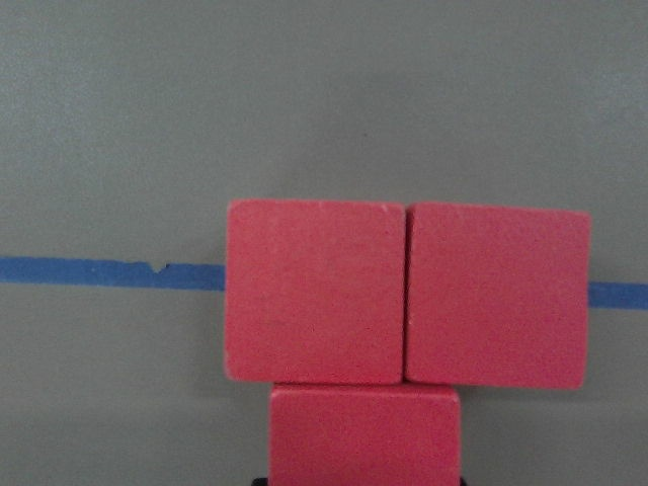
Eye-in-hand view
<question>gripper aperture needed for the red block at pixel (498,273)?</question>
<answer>My estimate is 50 millimeters.</answer>
